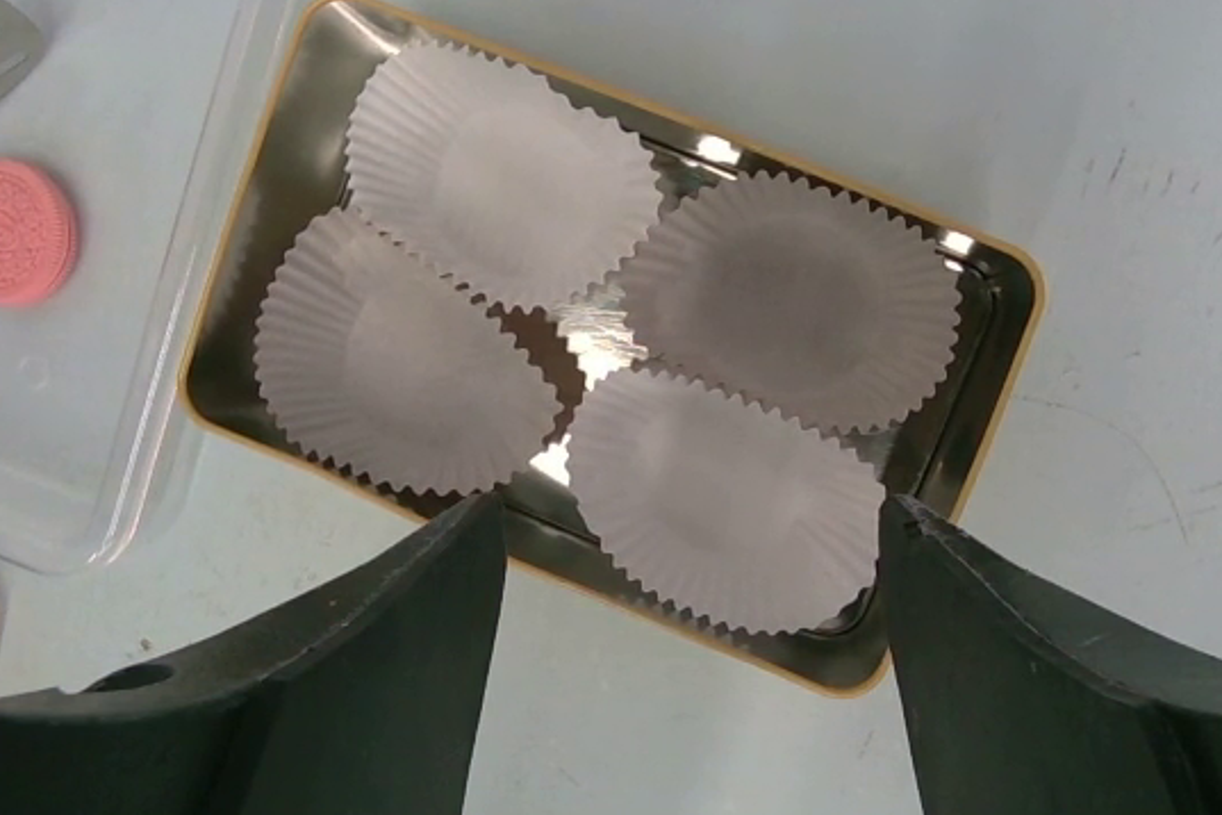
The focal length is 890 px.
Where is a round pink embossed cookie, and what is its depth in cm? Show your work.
Position in the image: (14, 215)
Edge pixels: (17, 162), (17, 303)
Apparent size = 303 - 162 = 141 px
Physical size ~ 4.3 cm
Depth = focal length * physical size / apparent size = 890 * 4.3 / 141 = 27.1 cm
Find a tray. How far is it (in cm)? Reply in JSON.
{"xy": [929, 458], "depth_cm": 23.2}
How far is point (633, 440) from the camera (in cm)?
23.5
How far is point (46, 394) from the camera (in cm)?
27.9
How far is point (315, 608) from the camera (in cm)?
9.5
